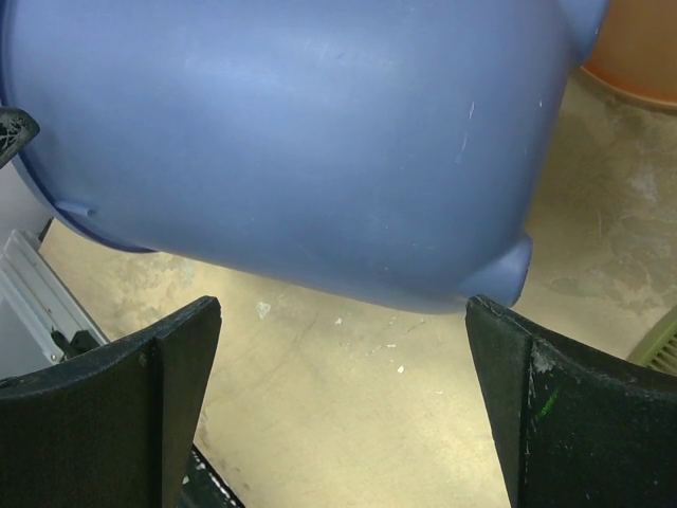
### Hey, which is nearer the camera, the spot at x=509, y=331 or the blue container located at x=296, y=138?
spot at x=509, y=331

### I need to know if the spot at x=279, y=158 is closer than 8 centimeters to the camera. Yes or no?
no

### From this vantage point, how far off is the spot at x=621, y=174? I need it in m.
0.302

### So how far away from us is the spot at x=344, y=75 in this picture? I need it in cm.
15.1

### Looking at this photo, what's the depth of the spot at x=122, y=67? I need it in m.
0.180

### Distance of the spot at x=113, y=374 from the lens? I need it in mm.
82

